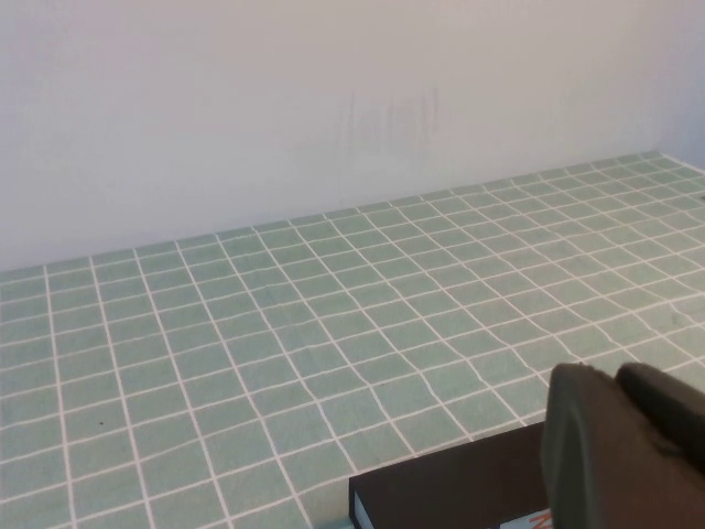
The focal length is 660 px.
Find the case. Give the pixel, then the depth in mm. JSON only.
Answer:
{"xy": [451, 492], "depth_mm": 419}

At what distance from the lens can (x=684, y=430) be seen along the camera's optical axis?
3.43 inches

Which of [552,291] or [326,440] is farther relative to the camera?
[552,291]

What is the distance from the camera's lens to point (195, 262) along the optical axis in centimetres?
77.5

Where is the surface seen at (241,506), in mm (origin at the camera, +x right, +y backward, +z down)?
(-74, -467, 163)

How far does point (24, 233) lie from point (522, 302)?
0.548m

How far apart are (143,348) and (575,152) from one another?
0.696 meters

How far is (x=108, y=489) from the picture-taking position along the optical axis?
0.485 m

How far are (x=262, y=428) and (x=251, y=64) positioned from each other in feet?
1.357

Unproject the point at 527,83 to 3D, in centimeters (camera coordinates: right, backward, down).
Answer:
(24.1, -90.1, -25.7)

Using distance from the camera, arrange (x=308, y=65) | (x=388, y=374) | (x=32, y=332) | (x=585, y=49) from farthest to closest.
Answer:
1. (x=585, y=49)
2. (x=308, y=65)
3. (x=32, y=332)
4. (x=388, y=374)

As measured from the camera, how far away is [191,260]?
2.563 feet

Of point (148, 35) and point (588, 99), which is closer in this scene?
point (148, 35)

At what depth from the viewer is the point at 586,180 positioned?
0.938 metres

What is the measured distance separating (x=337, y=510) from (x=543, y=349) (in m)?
0.251

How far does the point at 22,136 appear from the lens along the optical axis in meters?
0.692

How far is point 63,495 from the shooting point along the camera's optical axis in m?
0.483

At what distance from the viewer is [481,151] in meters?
0.934
